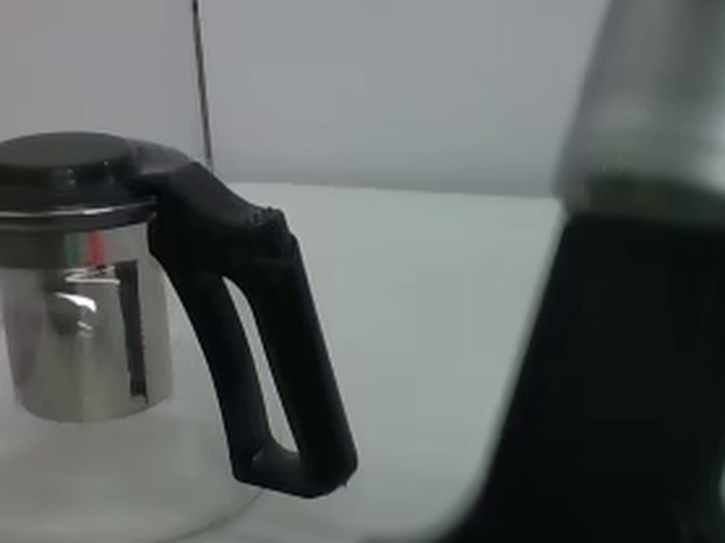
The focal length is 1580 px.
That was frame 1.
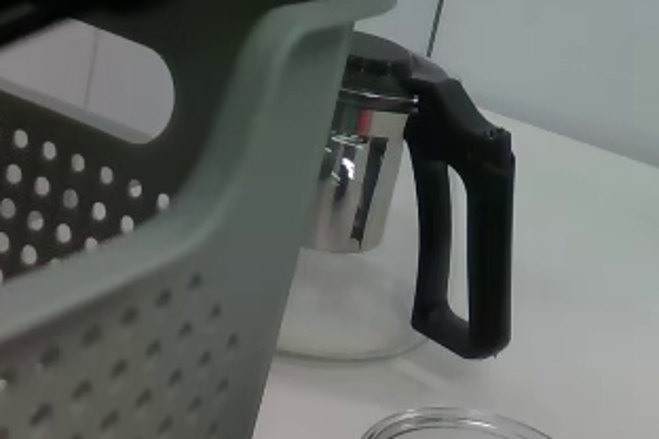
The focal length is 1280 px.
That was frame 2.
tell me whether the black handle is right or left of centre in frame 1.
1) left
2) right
1)
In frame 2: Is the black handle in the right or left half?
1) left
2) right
2)
